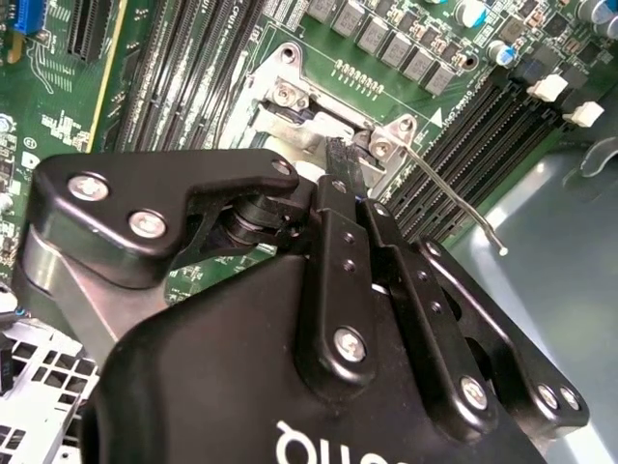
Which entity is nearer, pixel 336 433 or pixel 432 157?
pixel 336 433

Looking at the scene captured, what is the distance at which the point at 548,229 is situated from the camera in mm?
159

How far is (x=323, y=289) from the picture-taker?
0.251ft

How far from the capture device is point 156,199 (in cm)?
7.9

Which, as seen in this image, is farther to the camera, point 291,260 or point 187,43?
point 187,43

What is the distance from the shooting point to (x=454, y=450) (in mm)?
68

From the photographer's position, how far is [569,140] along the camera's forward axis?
16.2cm

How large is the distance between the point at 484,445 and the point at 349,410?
0.029 m

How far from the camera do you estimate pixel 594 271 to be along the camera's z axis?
5.27 inches

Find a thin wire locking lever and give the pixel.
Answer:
(449, 191)

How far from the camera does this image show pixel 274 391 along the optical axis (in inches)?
2.41

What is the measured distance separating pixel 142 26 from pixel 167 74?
0.068 ft

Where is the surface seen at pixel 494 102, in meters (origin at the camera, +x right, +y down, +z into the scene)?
(0.077, -0.052, 0.155)

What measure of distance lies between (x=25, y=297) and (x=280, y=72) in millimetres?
111

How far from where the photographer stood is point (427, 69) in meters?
0.145

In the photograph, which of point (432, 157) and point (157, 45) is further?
point (432, 157)

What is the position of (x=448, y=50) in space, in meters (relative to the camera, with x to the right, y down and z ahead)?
(0.053, -0.068, 0.143)

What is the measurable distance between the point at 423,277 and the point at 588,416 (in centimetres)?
4.9
